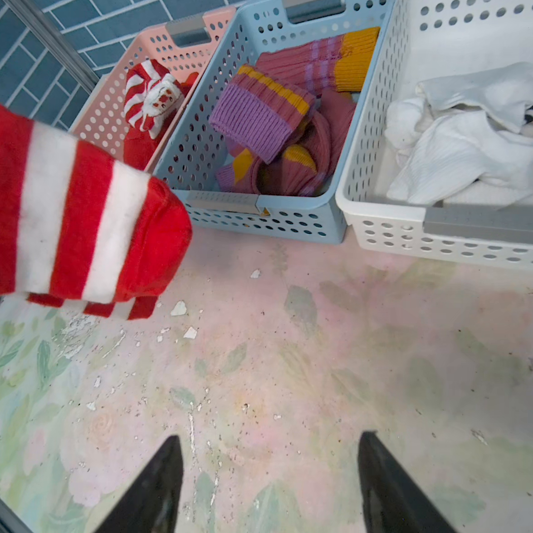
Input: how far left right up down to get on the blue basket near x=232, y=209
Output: Left by 29 mm; up by 9 mm.
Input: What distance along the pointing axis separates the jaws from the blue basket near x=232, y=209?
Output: 215 mm.
